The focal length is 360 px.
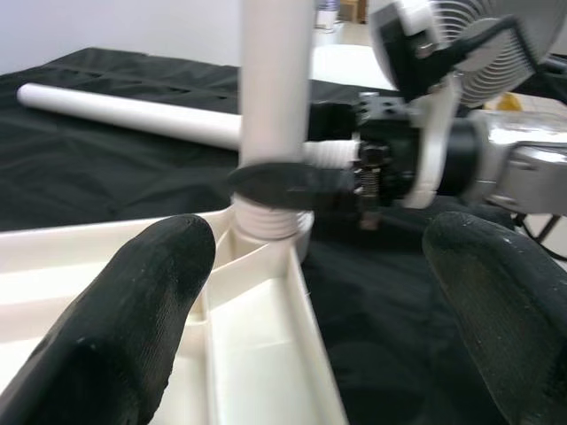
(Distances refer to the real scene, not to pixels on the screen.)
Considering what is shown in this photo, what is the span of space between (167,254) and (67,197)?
0.305 m

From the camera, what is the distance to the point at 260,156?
0.204 m

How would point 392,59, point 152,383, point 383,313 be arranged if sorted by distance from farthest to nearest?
point 383,313
point 392,59
point 152,383

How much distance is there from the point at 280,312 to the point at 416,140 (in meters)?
0.131

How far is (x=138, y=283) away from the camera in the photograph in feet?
0.214

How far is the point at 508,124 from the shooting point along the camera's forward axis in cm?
19.6

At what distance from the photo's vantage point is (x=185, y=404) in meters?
0.184

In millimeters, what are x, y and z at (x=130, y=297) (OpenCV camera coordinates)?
(-26, 14, 62)

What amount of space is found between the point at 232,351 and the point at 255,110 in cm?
13.5

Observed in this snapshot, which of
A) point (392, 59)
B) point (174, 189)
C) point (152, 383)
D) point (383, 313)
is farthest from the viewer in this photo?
point (174, 189)

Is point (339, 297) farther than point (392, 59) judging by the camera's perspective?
Yes

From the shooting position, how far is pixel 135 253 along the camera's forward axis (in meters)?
0.072

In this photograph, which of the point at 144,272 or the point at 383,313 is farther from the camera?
the point at 383,313

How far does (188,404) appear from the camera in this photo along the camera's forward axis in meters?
0.184

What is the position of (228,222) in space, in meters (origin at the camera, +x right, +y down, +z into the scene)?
(-0.038, 0.006, 0.253)

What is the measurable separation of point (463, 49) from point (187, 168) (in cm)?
28.2

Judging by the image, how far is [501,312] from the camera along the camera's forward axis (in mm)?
70

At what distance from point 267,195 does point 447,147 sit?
0.104 metres

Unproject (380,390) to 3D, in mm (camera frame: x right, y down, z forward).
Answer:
(53, 95, 194)

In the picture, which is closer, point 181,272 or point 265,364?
point 181,272

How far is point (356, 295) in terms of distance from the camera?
245 millimetres

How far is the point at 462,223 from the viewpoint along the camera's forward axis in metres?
0.088

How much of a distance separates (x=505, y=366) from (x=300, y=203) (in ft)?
0.469
